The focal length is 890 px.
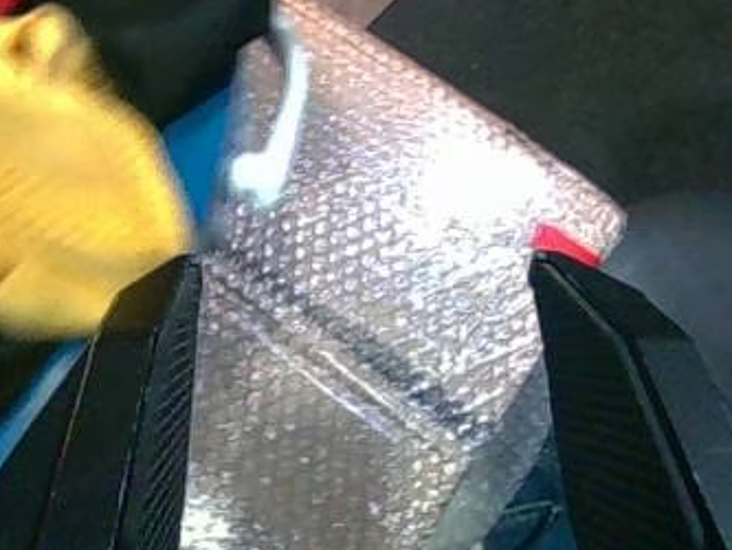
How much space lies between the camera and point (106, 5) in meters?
0.14

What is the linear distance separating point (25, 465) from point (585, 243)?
394 millimetres

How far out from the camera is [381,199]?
0.44 metres

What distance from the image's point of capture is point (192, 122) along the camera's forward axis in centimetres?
14.2

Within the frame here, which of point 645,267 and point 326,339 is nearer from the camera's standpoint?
point 326,339

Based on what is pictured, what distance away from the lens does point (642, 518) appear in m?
0.09

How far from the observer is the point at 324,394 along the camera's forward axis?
1.361 ft

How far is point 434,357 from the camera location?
0.43 meters

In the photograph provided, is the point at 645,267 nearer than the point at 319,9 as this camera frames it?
No

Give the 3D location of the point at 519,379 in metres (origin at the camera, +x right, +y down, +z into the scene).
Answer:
(0.073, 0.049, 0.449)

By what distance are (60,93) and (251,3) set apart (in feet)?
0.13

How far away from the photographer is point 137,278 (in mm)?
118

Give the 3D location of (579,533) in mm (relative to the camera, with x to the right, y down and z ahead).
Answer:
(22, 27, 102)

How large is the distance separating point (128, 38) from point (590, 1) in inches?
29.92

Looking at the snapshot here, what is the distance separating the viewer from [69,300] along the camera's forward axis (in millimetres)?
124

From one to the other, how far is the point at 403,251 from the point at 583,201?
0.09 meters

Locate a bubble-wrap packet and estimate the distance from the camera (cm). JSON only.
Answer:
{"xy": [445, 212], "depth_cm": 44.4}

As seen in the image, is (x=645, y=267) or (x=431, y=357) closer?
(x=431, y=357)
